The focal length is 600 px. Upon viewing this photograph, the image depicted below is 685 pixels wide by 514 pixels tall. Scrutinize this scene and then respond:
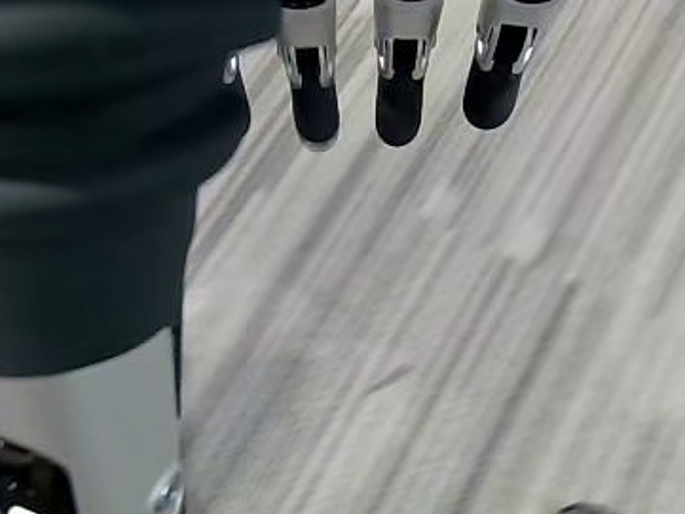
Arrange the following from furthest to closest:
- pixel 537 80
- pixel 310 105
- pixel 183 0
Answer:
pixel 537 80
pixel 310 105
pixel 183 0

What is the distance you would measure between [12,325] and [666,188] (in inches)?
28.26

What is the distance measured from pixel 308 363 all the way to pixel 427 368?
0.13 metres

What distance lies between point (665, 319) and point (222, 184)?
1.753ft

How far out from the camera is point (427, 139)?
74.0cm

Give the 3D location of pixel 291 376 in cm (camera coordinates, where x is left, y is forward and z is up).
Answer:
(5.8, 65.3, -13.2)

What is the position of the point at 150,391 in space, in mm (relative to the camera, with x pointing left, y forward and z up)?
(21, 64, -14)

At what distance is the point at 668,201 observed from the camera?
64.8cm

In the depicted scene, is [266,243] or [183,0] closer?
[183,0]

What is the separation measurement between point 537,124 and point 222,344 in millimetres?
454

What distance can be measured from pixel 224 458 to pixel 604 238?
470mm

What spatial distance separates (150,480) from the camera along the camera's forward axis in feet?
0.23

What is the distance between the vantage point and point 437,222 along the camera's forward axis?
692mm

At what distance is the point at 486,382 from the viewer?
1.997 feet

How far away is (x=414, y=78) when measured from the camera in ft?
0.55

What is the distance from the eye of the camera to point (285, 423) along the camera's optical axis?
633mm

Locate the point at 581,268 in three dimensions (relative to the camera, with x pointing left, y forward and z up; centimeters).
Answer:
(-25.3, 63.7, -1.2)

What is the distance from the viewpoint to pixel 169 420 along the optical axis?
0.07m

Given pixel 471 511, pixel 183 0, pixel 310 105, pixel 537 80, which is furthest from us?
pixel 537 80

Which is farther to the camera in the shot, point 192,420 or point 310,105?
point 192,420

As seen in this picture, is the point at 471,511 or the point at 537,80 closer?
the point at 471,511

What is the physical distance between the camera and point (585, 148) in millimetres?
692

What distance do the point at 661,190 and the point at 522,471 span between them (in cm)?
33.8
